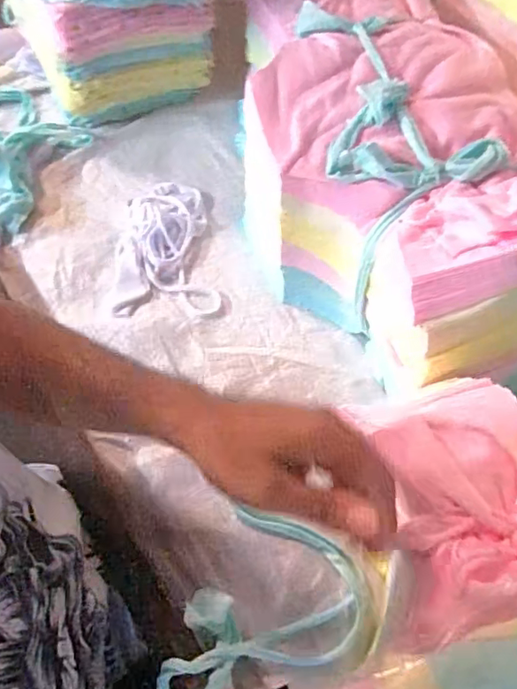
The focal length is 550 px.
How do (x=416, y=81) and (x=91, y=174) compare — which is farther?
(x=91, y=174)

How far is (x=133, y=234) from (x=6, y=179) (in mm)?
182

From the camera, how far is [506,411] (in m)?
0.414

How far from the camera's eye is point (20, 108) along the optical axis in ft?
2.461

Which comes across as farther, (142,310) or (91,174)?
(91,174)

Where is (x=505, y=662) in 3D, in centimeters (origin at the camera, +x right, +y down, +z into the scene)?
(13.1, 17.0, 32.2)

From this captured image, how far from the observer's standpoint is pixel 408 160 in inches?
20.60

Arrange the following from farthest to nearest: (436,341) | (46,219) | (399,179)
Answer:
(46,219), (399,179), (436,341)

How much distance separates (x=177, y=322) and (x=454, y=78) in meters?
0.384

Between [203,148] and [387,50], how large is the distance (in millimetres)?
263

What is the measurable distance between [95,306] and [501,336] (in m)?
0.408

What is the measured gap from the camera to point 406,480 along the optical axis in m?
0.399

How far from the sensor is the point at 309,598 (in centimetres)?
50.3

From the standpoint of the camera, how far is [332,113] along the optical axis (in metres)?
0.552

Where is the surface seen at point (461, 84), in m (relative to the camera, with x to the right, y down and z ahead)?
(0.203, -0.265, 0.565)

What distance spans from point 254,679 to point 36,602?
0.224 meters

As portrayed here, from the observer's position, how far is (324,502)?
31.8 centimetres

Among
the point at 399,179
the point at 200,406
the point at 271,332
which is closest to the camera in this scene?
the point at 200,406

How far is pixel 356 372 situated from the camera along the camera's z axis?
23.71 inches

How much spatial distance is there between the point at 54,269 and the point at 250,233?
9.78 inches

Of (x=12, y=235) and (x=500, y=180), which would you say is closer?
(x=500, y=180)

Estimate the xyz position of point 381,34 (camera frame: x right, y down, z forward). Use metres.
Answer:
(0.133, -0.343, 0.602)

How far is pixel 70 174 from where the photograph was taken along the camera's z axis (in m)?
0.709
